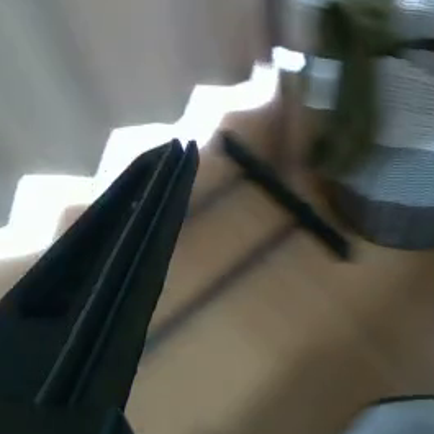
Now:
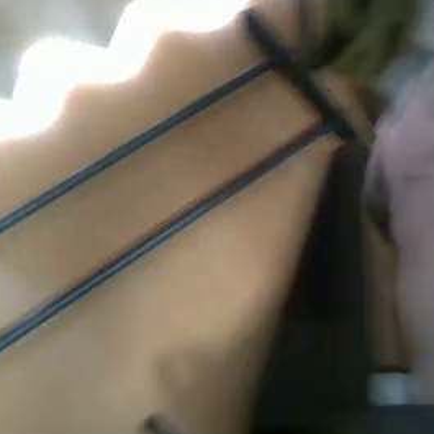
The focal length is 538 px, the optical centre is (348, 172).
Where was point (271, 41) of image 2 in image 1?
[244, 154]
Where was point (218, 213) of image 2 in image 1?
[210, 306]
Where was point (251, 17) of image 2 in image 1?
[225, 135]
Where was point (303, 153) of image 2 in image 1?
[279, 245]
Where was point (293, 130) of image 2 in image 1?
[270, 228]
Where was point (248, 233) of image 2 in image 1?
[238, 320]
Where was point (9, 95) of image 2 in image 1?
[5, 221]
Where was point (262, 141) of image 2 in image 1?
[242, 239]
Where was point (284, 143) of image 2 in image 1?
[261, 238]
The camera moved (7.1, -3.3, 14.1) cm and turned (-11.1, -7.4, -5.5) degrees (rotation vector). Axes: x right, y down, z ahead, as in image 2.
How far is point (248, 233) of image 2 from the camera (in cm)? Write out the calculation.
Same point in image 1: (238, 320)
Lens distortion: small
Corrected for the turn = (238, 320) rotated by (11.1, 7.4, 5.5) degrees = (303, 203)
Disparity in x = 303 − 248 = 55 px
Pixels from centre = 303 − 348 = -45 px
Depth = (focal length × move right − pixels from centre × move ahead) / disparity = (538 × 7.1 − (-45) × 14.1) / 55 = (3819.8 − (-634.5)) / 55 = 4454.3 / 55 = 81.0 cm
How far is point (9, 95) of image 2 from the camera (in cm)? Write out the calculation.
Same point in image 1: (5, 221)
Lens distortion: small
Corrected for the turn = (5, 221) rotated by (11.1, 7.4, 5.5) degrees = (96, 89)
Disparity in x = 96 − 9 = 87 px
Pixels from centre = 96 − 348 = -252 px
Depth = (focal length × move right − pixels from centre × move ahead) / disparity = (538 × 7.1 − (-252) × 14.1) / 87 = (3819.8 − (-3553.2)) / 87 = 7373 / 87 = 84.7 cm
